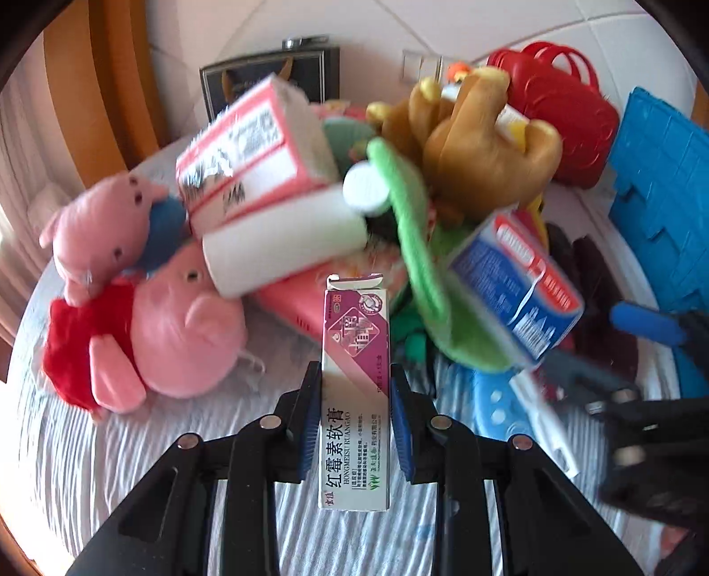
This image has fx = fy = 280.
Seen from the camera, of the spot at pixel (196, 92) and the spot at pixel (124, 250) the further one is the spot at pixel (196, 92).
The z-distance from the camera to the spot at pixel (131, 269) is one hundred seventy-seven millimetres.
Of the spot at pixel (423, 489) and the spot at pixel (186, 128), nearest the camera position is the spot at pixel (423, 489).
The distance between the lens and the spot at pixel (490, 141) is one hundred fifty millimetres.
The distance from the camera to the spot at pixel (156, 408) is one hundred sixty-five millimetres.
